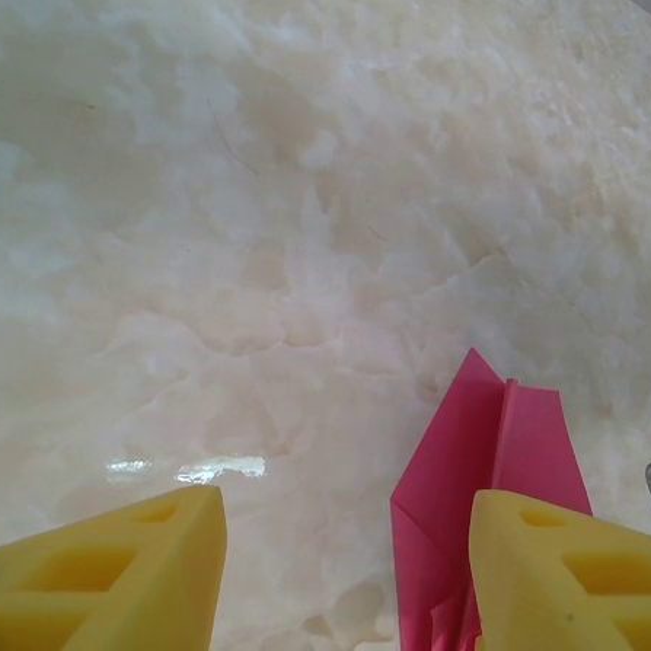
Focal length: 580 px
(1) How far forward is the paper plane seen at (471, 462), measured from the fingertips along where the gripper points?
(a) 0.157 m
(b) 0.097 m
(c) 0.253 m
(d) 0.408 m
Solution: a
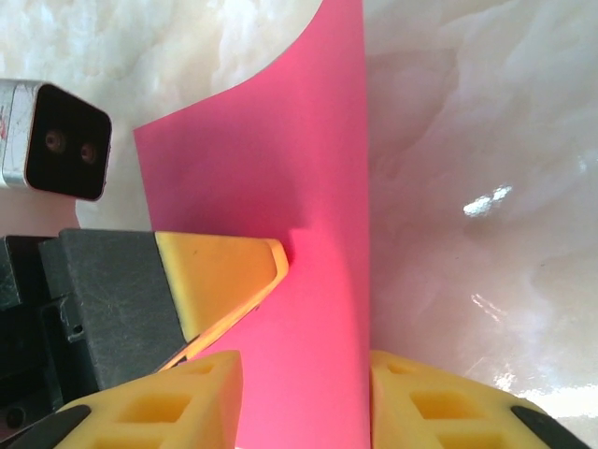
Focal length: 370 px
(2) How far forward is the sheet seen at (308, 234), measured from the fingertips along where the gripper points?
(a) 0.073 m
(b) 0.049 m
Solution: a
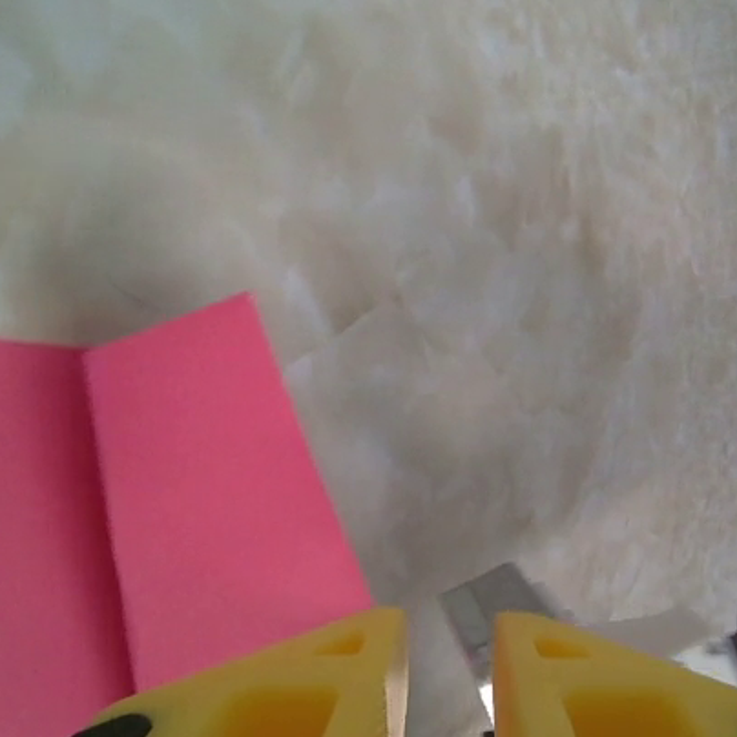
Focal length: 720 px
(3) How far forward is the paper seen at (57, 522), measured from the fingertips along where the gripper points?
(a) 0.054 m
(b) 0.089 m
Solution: a
